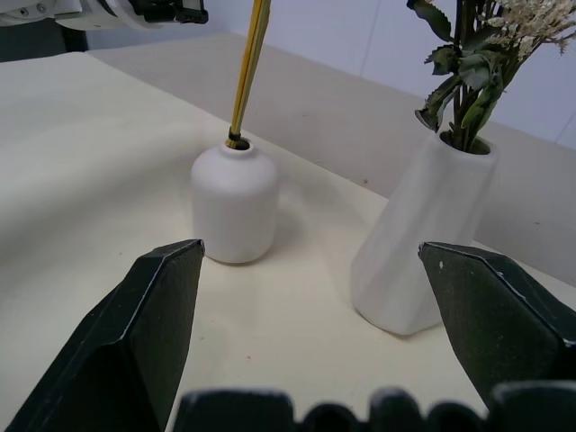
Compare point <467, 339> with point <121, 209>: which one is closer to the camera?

Point <467, 339>

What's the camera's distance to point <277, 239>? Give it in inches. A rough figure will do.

13 inches

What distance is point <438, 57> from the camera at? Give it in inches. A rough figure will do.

6 inches

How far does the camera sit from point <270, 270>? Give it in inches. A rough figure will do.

12 inches

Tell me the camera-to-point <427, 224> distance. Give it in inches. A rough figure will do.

9 inches

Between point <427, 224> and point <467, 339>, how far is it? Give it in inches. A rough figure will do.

6 inches

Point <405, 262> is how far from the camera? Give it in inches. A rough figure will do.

9 inches

